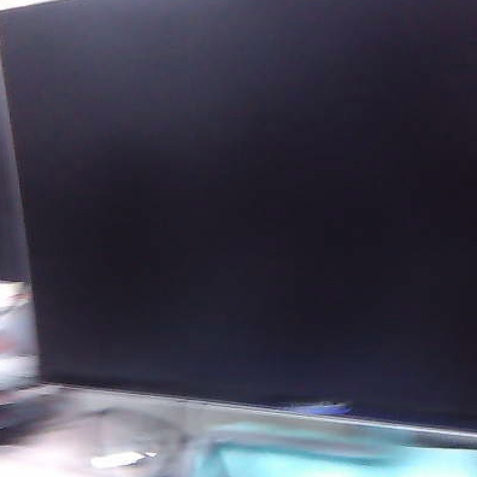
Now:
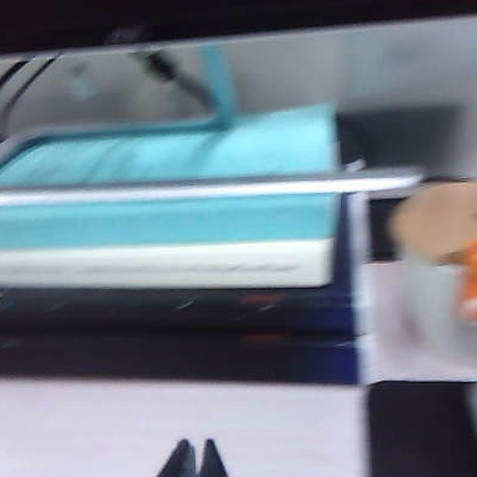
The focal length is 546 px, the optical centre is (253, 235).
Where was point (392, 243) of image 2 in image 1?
out of view
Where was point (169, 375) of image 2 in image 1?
out of view
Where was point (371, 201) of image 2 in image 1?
out of view
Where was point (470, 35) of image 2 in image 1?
out of view
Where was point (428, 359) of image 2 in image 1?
out of view
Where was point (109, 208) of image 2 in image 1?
out of view
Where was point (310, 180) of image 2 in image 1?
out of view
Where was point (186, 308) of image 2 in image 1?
out of view
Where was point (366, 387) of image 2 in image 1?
out of view
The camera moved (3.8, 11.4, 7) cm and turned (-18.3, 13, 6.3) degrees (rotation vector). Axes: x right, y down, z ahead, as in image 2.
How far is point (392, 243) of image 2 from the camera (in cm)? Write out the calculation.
Same point in image 1: out of view, so can't triangulate
Depth ≈ 44.7 cm
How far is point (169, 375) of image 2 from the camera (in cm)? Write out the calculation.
Same point in image 1: out of view, so can't triangulate
Depth ≈ 33.5 cm
